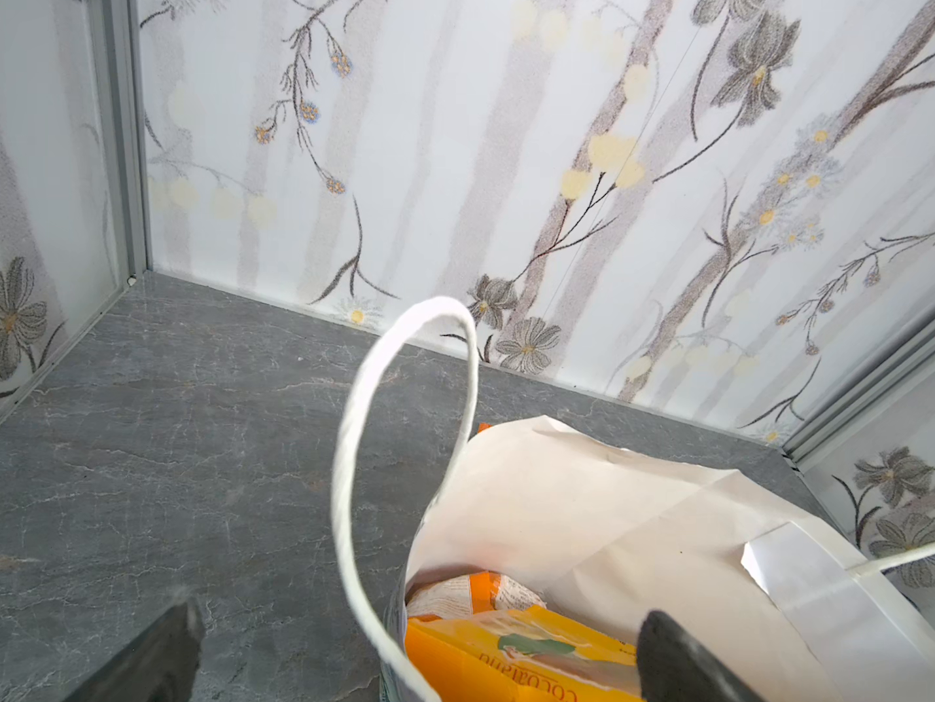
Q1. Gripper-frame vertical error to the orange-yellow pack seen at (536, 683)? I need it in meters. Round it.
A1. The gripper should go 0.09 meters down.

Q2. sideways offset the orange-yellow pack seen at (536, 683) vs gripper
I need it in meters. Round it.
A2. It's 0.05 meters right.

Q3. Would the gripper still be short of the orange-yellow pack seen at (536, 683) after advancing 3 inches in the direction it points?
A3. Nope

